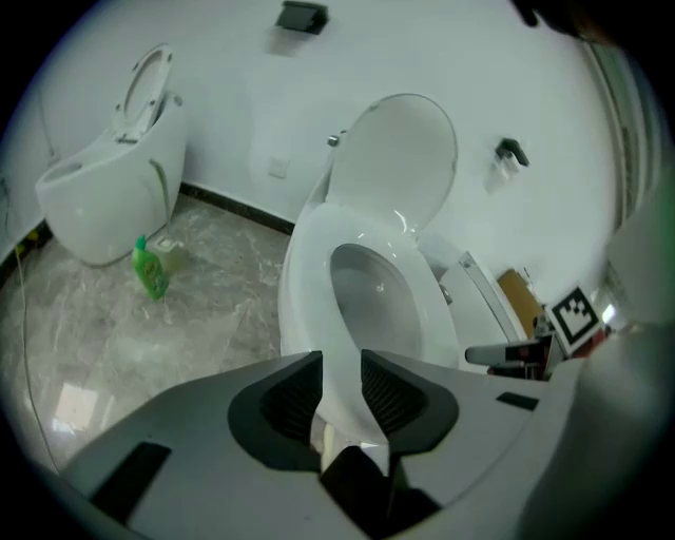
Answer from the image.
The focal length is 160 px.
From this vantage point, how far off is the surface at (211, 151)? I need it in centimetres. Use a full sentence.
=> Relative to the camera, the surface at (211, 151) sits at a depth of 57.6 centimetres.
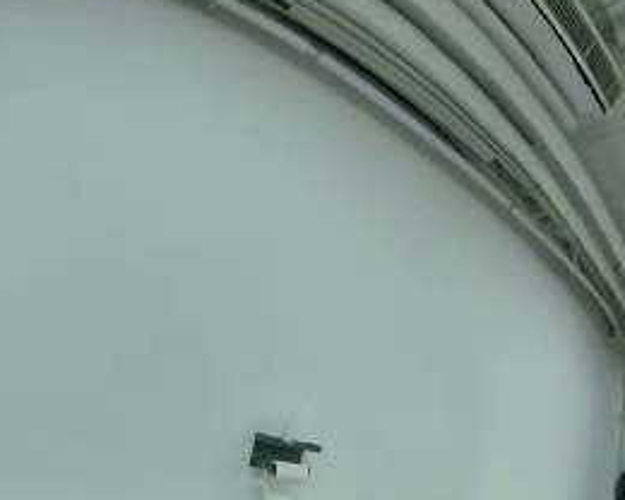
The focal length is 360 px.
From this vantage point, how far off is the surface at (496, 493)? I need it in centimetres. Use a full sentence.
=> Relative to the camera, the surface at (496, 493) sits at a depth of 143.0 centimetres.
